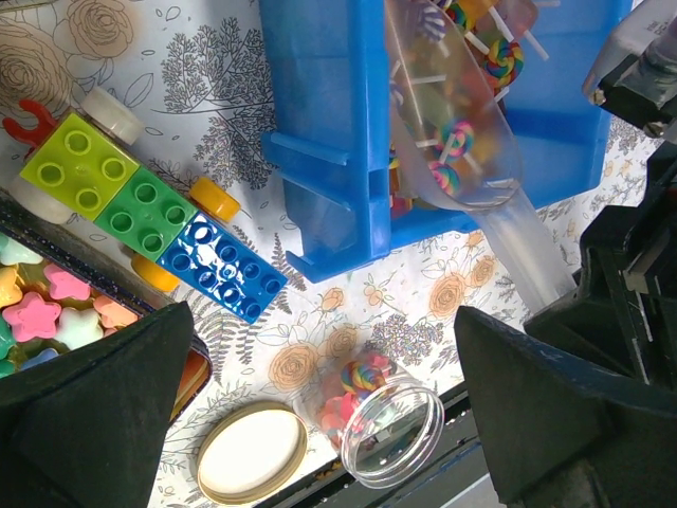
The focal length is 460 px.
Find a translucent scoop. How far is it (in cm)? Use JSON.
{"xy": [453, 138], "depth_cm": 22.6}
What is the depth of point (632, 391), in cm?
7.9
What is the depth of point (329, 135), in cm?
19.2
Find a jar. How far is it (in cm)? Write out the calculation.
Location: (374, 410)
Edge pixels: (321, 380), (426, 458)
Apparent size = sqrt((426 - 321)**2 + (458 - 380)**2) = 131 px
Physical size ~ 9.9 cm
Depth = focal length * physical size / apparent size = 460 * 9.9 / 131 = 34.8 cm
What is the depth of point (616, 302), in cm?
17.0
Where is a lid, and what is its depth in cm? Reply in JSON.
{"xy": [253, 449], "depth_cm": 33.8}
